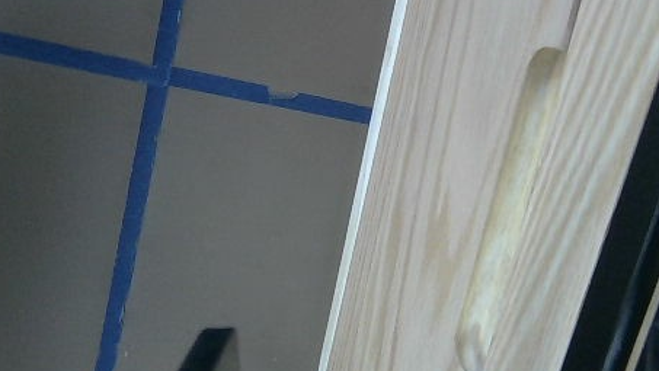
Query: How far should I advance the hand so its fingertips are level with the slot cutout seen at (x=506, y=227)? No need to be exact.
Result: 9 centimeters
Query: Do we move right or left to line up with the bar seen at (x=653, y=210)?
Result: Right
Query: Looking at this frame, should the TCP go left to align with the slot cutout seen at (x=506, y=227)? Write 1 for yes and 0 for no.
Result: 0
